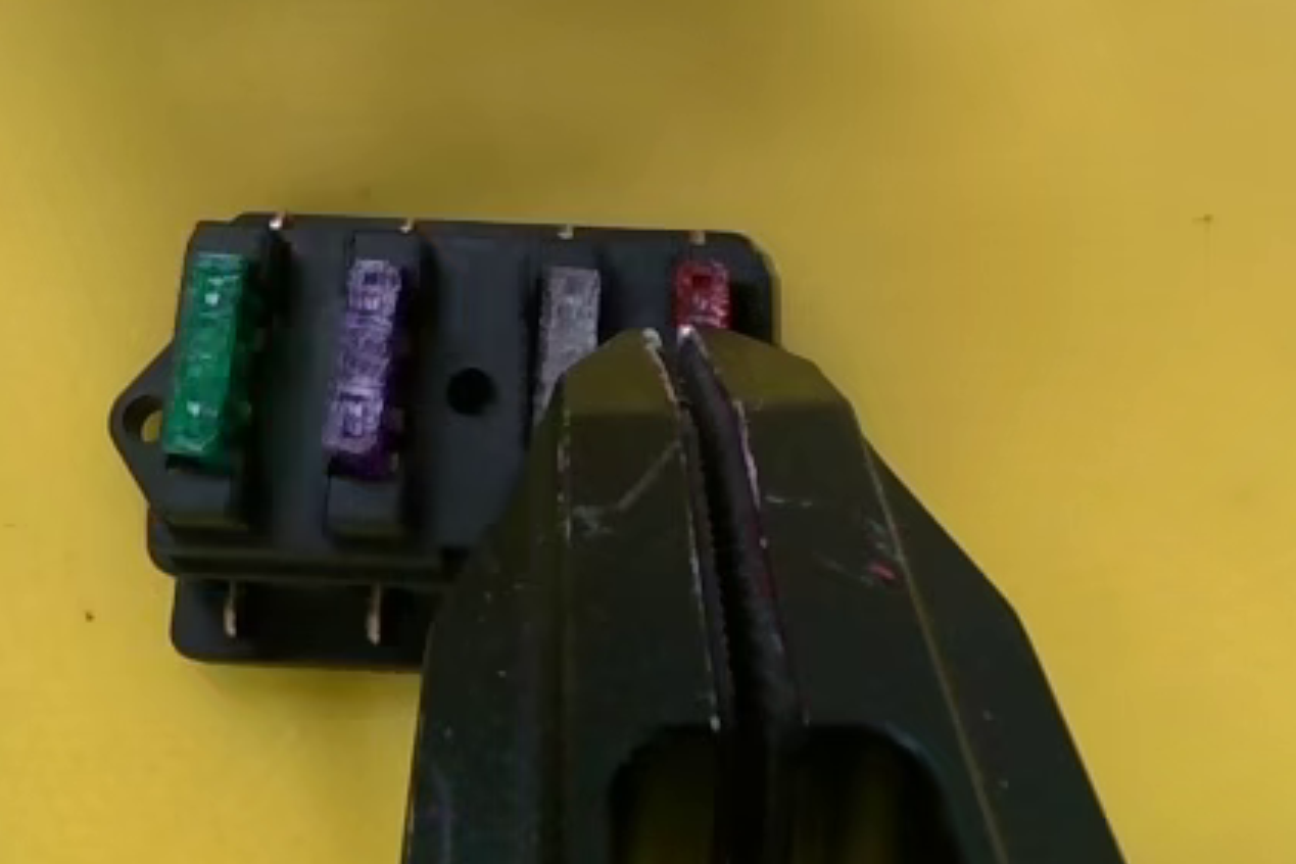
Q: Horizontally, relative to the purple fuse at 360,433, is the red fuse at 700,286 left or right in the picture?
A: Right
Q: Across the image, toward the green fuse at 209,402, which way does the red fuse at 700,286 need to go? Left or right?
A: Left
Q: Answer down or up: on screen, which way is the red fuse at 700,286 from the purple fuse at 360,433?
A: Up
